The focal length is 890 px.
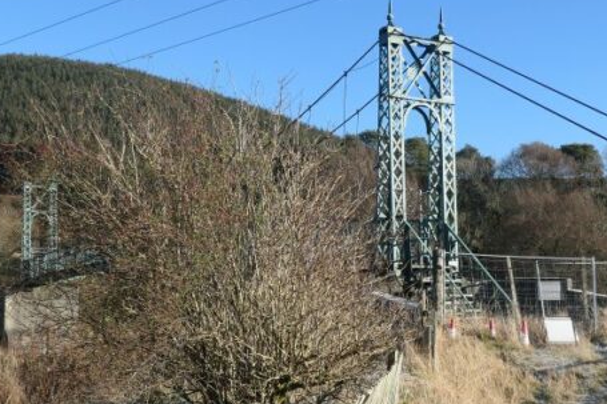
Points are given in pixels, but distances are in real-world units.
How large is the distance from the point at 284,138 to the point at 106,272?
186 centimetres

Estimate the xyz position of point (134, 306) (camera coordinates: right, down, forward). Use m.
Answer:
(-1.33, 0.82, 7.03)

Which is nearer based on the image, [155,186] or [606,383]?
[155,186]

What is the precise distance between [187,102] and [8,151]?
3.05 metres

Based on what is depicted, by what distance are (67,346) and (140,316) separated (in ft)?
4.22

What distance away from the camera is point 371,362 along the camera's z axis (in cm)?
738

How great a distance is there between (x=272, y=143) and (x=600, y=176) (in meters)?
52.1

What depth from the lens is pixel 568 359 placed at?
1325 cm

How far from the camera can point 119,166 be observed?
7.40 metres

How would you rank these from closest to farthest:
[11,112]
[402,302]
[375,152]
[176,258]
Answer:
[176,258] → [402,302] → [375,152] → [11,112]

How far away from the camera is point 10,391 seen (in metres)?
9.70

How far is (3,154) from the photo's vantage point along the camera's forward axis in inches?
407

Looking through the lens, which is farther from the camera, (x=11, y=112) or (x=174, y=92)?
(x=11, y=112)

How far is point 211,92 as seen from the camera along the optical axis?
316 inches

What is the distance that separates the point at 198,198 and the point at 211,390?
151 centimetres

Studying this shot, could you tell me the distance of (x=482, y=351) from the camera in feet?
42.3

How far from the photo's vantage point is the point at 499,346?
14.1 metres

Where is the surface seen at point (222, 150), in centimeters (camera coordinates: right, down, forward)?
(-63, -40, 698)

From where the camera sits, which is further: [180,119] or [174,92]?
[174,92]

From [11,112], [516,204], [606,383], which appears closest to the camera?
[606,383]

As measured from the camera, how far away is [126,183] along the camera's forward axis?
23.2 feet

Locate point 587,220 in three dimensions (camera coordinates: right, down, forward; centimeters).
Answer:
(1324, 88, 4092)

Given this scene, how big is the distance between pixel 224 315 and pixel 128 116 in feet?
8.26
